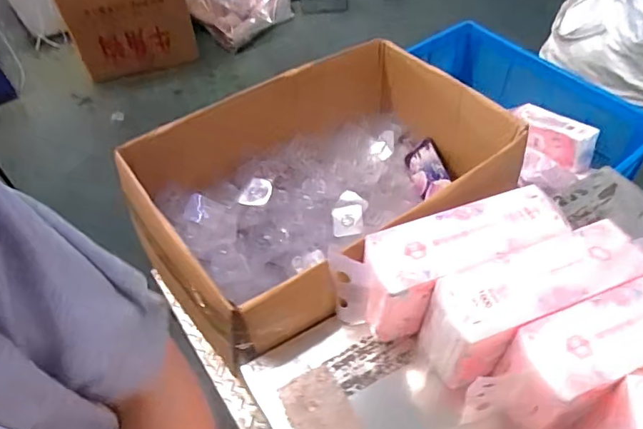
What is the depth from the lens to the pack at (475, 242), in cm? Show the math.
Edge pixels: (364, 321), (549, 197)
True size across the view ≈ 29.8 cm
Size in the image = √((549 - 364)² + (321 - 197)²) = 223 px
Focal length ≈ 490 px
Distance = focal length × true size / size in the image = 490 × 29.8 / 223 = 65.5 cm
